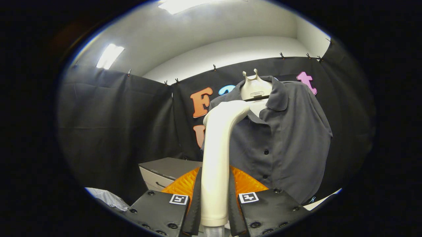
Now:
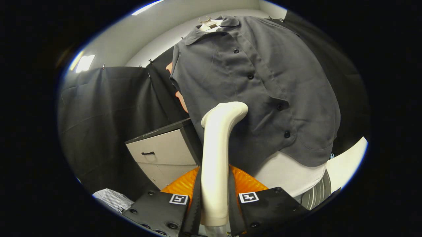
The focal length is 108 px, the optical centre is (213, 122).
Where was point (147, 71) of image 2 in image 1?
[171, 90]
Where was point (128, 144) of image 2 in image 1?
[141, 168]
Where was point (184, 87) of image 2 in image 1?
hidden
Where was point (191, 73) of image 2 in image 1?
hidden
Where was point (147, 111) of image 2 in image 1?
[162, 133]
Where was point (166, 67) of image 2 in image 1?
[191, 96]
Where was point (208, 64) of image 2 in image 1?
[238, 154]
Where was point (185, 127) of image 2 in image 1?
hidden
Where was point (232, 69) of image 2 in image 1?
[256, 168]
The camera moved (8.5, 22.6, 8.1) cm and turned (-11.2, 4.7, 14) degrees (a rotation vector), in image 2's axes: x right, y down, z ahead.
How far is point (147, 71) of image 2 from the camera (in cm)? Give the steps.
Same point in image 1: (171, 90)
Lens distortion: too large to triangulate
Depth ~ 115.4 cm
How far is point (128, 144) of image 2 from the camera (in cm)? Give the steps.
Same point in image 1: (141, 168)
Lens distortion: too large to triangulate
Depth ~ 54.9 cm
